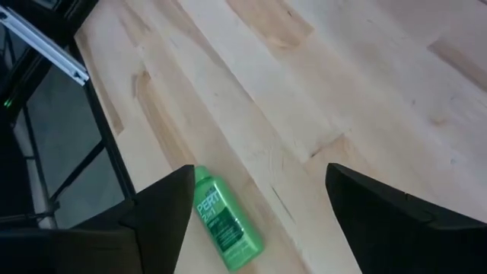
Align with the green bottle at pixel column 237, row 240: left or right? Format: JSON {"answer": "left"}
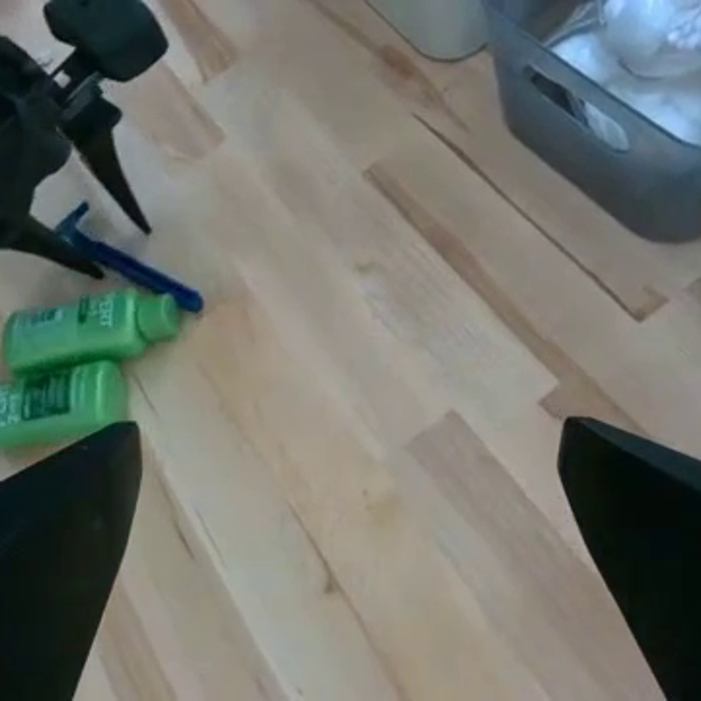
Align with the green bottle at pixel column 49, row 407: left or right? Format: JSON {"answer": "left"}
